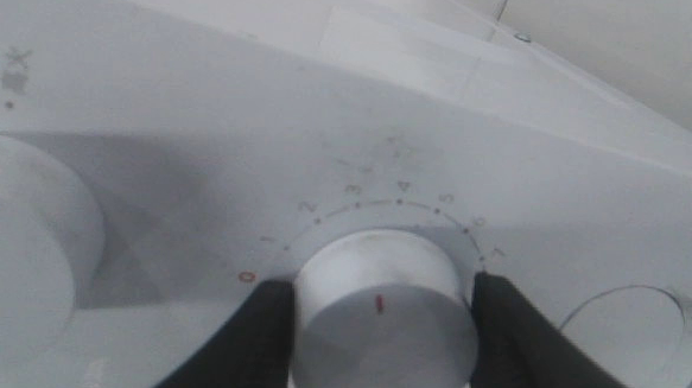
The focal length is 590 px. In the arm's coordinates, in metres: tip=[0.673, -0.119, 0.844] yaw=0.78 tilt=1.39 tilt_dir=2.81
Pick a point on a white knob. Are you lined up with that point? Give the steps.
White knob: pixel (29, 241)
Spot straight below the gripper: (379, 324)
Gap right in the picture ≈ 0.011 m (measured in the arm's xy plane; from this camera angle, the point appears left of the landing spot)
Gap up in the picture ≈ -0.003 m
Picture right, in the arm's axes = (cos(yaw), sin(yaw)) = (cos(0.78), sin(0.78)) = (0.711, 0.703)
Picture up, in the arm's axes = (-sin(yaw), cos(yaw)) = (-0.703, 0.711)
Move = gap right × picture right + gap up × picture up = 0.011 × (0.711, 0.703) + (-0.003) × (-0.703, 0.711) = (0.010, 0.006) m
Goal = tip + move = (0.673, -0.119) + (0.010, 0.006) = (0.683, -0.113) m
Length of the move = √(0.010² + 0.006²) = 0.012 m
Lined up (within 0.02 m)? 0.012 < 0.02, so yes
